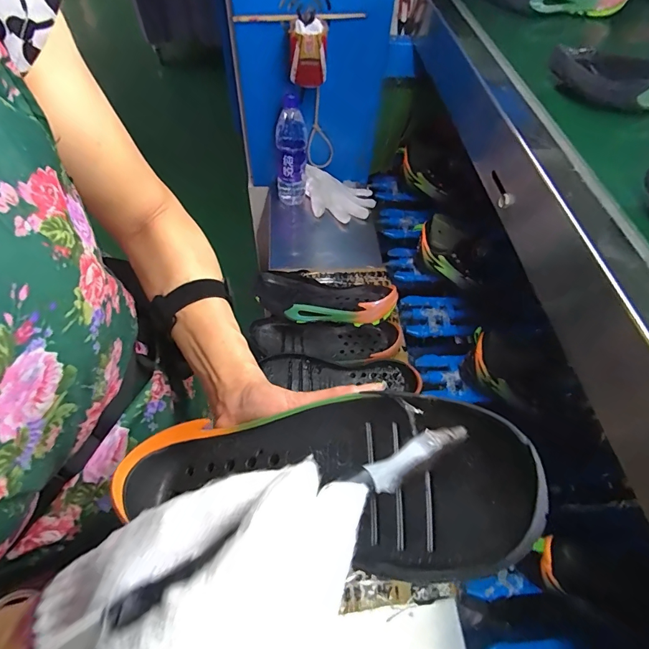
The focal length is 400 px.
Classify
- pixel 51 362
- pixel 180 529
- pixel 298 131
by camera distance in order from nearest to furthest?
1. pixel 180 529
2. pixel 51 362
3. pixel 298 131

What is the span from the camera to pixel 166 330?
0.360 metres

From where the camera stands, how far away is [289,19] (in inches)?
27.06

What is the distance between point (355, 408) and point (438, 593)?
0.399 meters

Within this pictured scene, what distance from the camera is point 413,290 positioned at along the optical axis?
0.844 meters

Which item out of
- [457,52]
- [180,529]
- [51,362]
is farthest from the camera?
[457,52]

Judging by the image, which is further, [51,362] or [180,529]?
[51,362]

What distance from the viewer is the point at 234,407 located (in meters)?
0.296

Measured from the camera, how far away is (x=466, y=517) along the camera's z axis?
0.625ft

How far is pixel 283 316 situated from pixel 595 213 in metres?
0.452

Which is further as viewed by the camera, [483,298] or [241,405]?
[483,298]

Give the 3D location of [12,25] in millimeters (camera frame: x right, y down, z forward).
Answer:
(-149, -143, 189)

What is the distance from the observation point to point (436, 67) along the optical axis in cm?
61.8

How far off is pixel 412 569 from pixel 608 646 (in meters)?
0.873

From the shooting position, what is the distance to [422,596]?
498 mm

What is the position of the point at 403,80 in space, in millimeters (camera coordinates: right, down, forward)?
(162, -500, 809)

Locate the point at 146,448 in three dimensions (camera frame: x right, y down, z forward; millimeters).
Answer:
(-121, 84, 268)

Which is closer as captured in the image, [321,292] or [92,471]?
[92,471]

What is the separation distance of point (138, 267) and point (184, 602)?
0.311 metres

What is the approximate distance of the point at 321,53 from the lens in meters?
0.673

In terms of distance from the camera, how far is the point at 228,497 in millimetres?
171

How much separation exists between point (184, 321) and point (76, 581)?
201 mm

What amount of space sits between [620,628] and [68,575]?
1.963 ft
